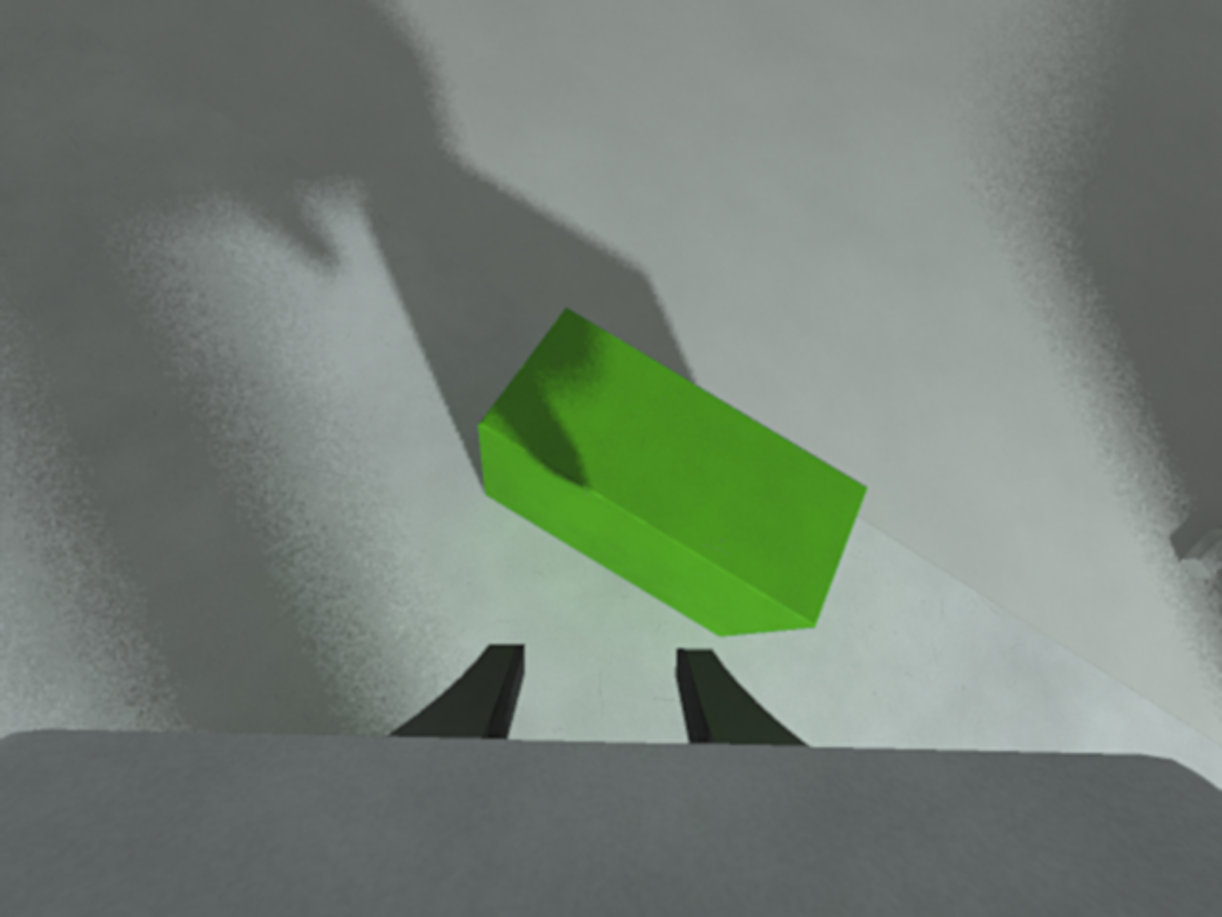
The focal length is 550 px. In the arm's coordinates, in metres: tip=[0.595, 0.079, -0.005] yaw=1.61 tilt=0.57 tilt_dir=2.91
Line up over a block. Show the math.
Block: at (667, 484)
Going straight down, the gripper lands at: (557, 658)
Error right in the image ≈ 0.021 m
Error up in the image ≈ 0.045 m
Image right, in the arm's axes = (cos(yaw), sin(yaw)) = (cos(1.61), sin(1.61)) = (-0.039, 0.999)
Image up, in the arm's axes = (-sin(yaw), cos(yaw)) = (-0.999, -0.039)
Move = error right · image right + error up · image up = 0.021 · (-0.039, 0.999) + 0.045 · (-0.999, -0.039) = (-0.046, 0.019) m
New position = tip + move = (0.595, 0.079) + (-0.046, 0.019) = (0.549, 0.098) m
Length of the move = √((-0.046)² + 0.019²) = 0.050 m
Lined up before the move (within 0.02 m)? 0.050 ≥ 0.02, so no
